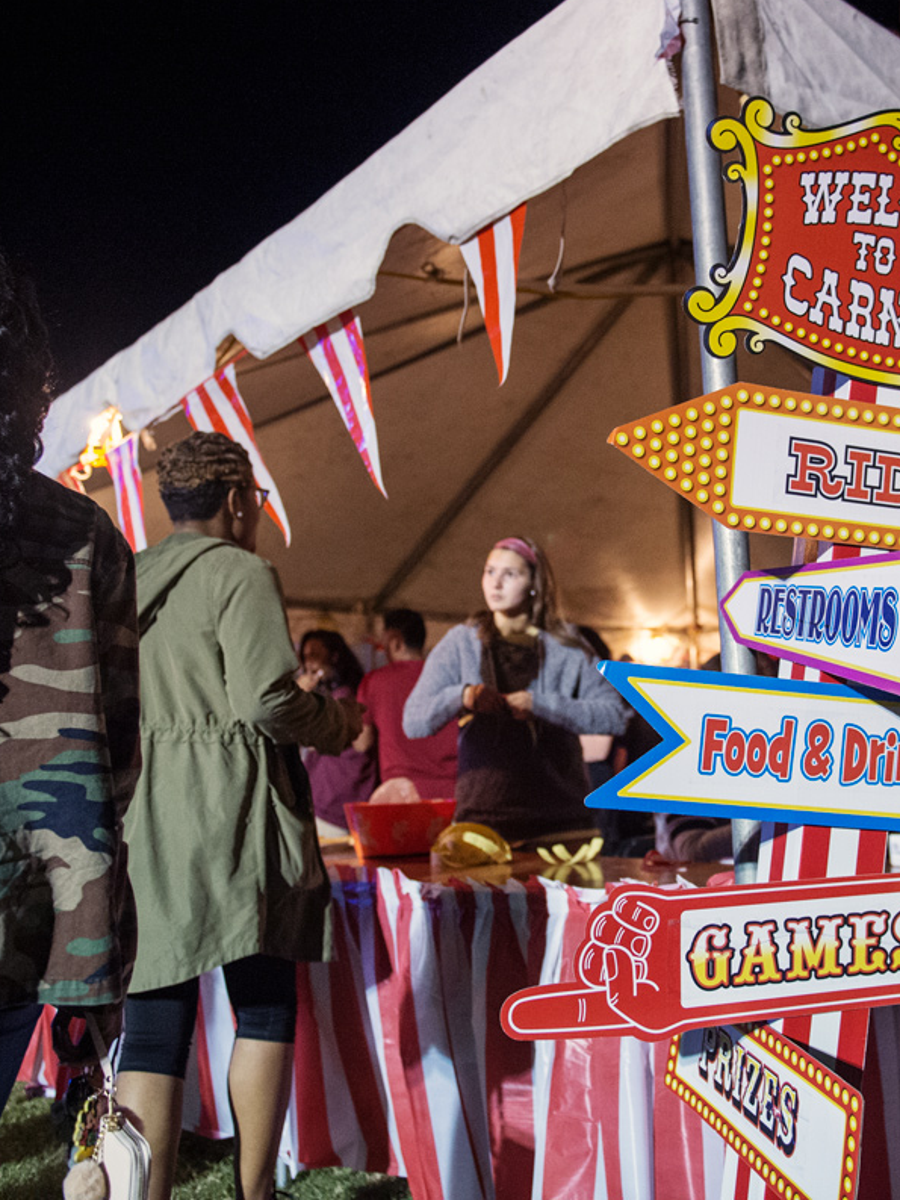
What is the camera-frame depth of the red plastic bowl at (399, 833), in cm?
299.2
